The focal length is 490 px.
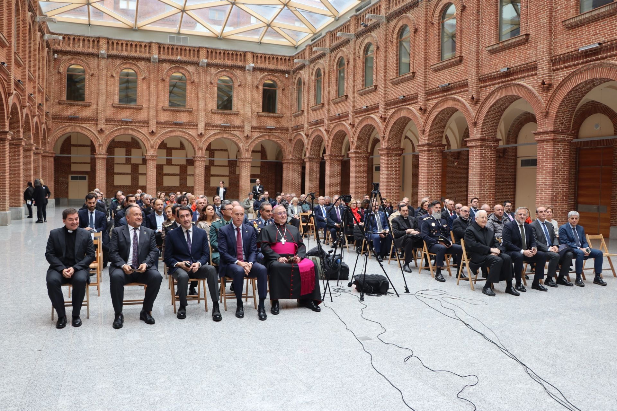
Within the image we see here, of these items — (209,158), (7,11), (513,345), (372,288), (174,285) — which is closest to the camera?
(513,345)

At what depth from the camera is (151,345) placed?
16.7 feet

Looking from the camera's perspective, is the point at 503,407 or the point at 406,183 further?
the point at 406,183

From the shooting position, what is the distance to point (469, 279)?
8195 millimetres

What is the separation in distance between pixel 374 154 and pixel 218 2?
462 inches

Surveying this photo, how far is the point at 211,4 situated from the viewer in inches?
981

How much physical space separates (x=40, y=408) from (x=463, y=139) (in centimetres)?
2084

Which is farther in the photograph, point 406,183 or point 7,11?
point 406,183

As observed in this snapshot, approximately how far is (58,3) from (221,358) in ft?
84.0

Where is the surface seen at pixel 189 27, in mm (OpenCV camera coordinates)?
(-6729, -10116, 27516)

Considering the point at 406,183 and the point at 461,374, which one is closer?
the point at 461,374

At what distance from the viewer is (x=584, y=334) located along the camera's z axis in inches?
224

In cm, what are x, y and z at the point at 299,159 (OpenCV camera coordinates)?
(-50, -272, 2848)

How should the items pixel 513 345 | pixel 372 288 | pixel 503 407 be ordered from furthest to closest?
pixel 372 288, pixel 513 345, pixel 503 407

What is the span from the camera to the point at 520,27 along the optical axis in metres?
13.4

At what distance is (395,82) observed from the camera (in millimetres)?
18656

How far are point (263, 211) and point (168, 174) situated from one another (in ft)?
83.5

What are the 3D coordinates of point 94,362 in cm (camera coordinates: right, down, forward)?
(-201, 148, 457)

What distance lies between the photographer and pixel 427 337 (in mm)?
5473

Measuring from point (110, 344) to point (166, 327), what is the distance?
78 centimetres

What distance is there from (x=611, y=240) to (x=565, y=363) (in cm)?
1268

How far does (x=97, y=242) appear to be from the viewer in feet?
24.0

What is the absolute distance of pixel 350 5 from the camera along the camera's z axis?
22.8 metres
